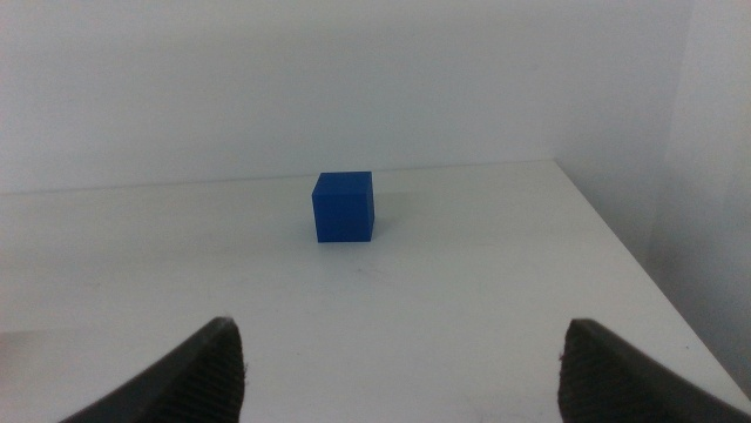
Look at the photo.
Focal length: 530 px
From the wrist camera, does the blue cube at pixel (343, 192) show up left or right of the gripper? left
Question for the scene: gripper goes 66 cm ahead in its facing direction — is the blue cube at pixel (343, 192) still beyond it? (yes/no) No.
